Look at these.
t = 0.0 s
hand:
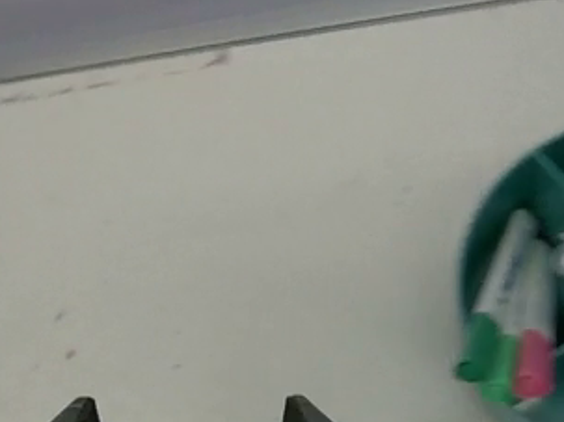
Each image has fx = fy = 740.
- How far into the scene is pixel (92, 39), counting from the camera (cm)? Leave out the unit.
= 53.6
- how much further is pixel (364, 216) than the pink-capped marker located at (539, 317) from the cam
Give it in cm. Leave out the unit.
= 13.7
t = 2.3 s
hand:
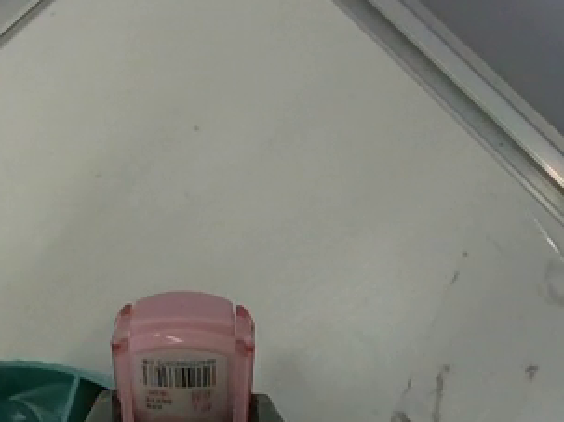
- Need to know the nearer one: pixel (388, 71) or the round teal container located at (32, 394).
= round teal container located at (32, 394)
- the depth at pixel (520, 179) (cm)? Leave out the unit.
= 32.5
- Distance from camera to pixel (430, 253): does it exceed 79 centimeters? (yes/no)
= no
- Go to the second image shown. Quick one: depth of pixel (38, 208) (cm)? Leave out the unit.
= 32.8
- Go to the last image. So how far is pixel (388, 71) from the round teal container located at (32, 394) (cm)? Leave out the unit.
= 20.6
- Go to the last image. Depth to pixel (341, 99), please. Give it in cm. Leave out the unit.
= 33.6
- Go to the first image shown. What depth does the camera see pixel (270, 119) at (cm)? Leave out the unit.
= 47.0
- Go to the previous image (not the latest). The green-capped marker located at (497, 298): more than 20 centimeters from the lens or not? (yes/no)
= yes
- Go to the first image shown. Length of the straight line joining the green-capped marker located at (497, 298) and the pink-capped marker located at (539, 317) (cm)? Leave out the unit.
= 1.7
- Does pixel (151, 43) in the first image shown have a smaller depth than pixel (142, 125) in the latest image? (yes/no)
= no
